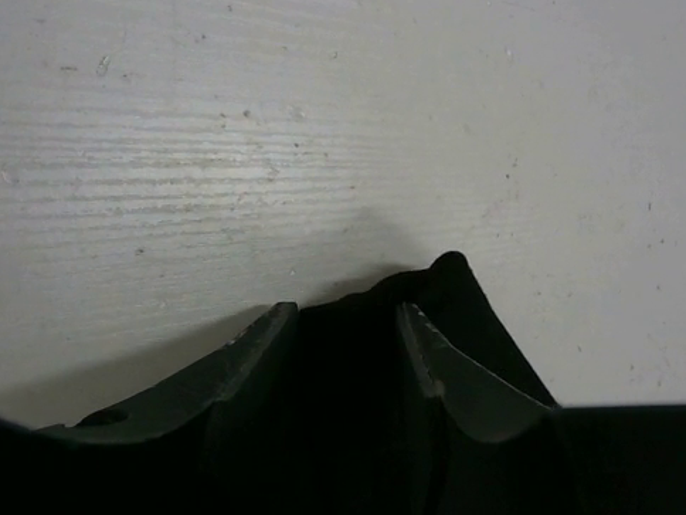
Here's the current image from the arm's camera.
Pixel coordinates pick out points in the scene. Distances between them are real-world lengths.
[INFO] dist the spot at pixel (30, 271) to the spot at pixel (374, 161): 98mm
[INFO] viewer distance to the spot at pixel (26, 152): 121mm
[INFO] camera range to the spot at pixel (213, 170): 143mm
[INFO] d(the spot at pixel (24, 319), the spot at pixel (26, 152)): 36mm
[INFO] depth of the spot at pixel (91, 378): 128mm
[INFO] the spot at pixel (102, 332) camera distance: 129mm
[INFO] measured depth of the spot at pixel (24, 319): 121mm
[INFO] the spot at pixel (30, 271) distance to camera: 121mm
